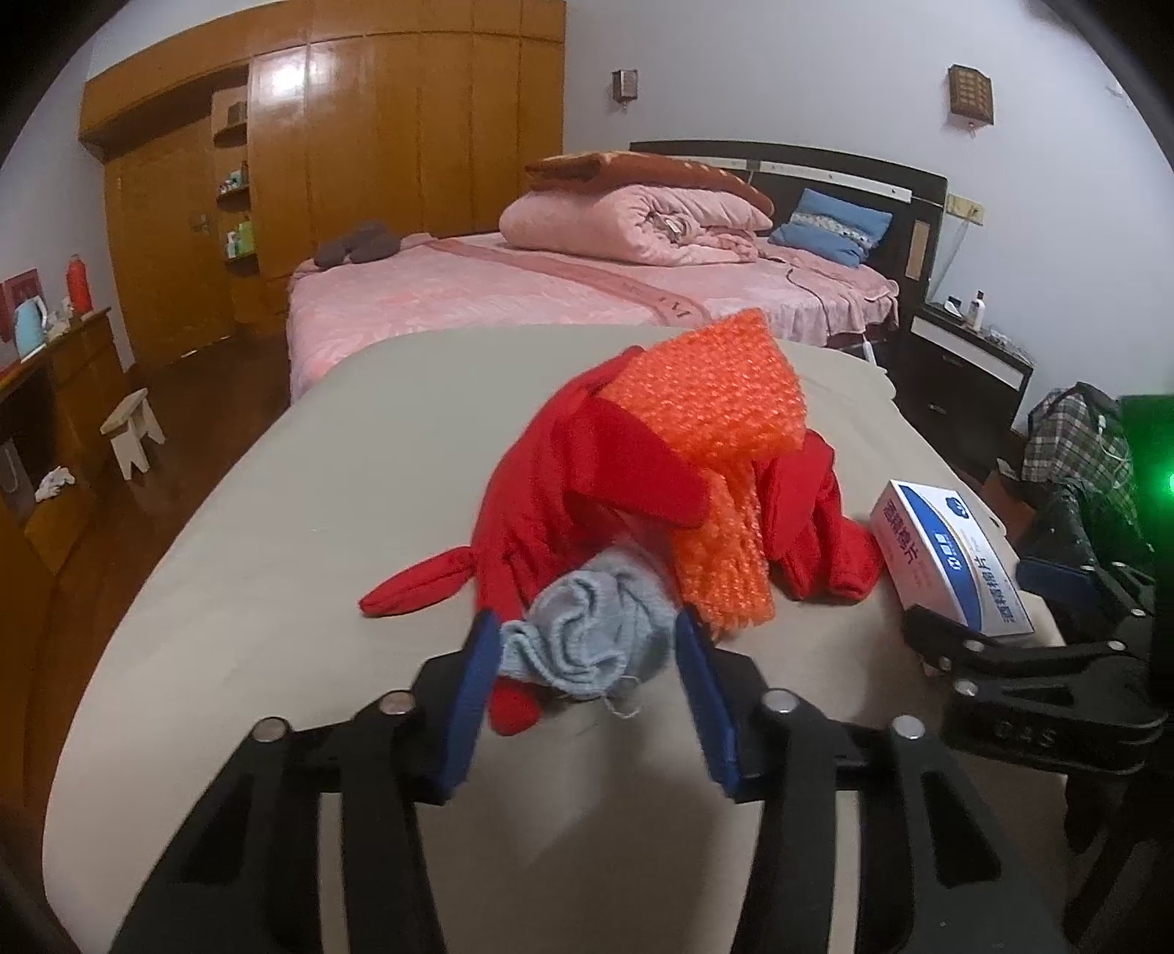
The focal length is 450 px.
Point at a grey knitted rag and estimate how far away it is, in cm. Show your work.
Pixel: (596, 627)
Opposite edges: (520, 679), (665, 591)
Size in pixels = √((665 - 520)² + (679 - 591)²) = 170 px
True size ≈ 5.2 cm
Distance = focal length · true size / size in pixels = 450 · 5.2 / 170 = 13.8 cm
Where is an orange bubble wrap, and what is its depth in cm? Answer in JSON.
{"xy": [719, 392], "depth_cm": 15.1}
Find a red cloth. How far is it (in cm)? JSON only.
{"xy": [821, 551], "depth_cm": 18.1}
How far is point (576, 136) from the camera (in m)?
2.515
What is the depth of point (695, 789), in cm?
12.1
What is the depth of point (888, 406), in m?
0.358
